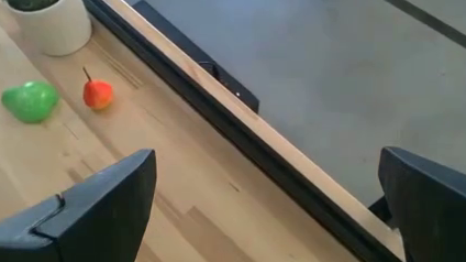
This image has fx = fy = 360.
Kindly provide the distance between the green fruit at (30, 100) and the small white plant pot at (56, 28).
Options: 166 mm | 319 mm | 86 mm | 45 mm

86 mm

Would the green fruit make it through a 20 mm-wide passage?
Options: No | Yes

No

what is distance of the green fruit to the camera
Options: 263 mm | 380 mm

380 mm

